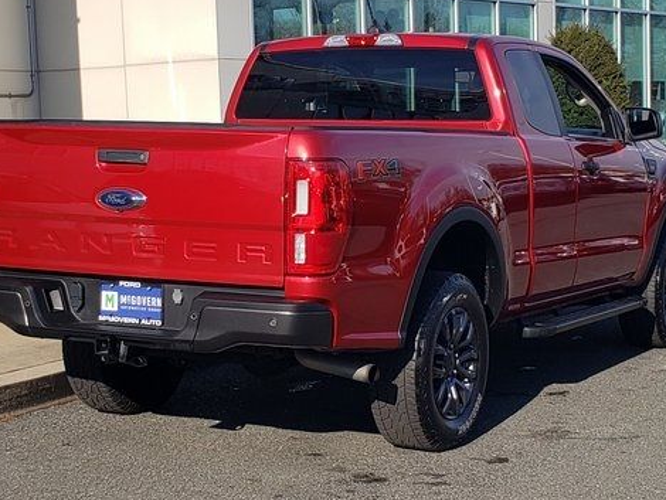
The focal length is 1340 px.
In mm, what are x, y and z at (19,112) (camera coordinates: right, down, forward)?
(-4369, -1913, 18590)

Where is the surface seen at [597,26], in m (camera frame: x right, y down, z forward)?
(5.14, -4.35, 25.97)

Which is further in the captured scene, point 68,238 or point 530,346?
point 530,346

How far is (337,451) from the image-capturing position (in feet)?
20.8

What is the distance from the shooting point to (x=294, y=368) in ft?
27.0

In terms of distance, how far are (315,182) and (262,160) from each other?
0.80ft

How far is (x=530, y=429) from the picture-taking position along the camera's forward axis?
6.72m

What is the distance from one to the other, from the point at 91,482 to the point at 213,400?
1784 mm

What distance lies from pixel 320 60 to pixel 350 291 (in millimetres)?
2388

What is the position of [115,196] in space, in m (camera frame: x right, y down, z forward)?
(-0.95, -0.23, 5.82)

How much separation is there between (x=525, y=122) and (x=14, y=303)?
9.57ft

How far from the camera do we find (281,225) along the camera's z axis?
5483 mm

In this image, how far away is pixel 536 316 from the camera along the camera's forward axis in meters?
7.47

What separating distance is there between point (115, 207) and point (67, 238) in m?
0.31

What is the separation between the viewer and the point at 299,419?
7.01 meters

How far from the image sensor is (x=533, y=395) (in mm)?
7566

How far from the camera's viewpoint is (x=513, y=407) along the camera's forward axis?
7273 millimetres

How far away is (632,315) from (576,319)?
1547 mm

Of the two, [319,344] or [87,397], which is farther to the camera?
[87,397]

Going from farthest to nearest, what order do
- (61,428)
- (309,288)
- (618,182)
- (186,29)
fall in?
1. (186,29)
2. (618,182)
3. (61,428)
4. (309,288)

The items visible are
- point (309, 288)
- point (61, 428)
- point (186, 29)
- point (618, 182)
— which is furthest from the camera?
point (186, 29)

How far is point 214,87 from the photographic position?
17328mm

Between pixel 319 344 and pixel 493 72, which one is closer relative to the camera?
pixel 319 344
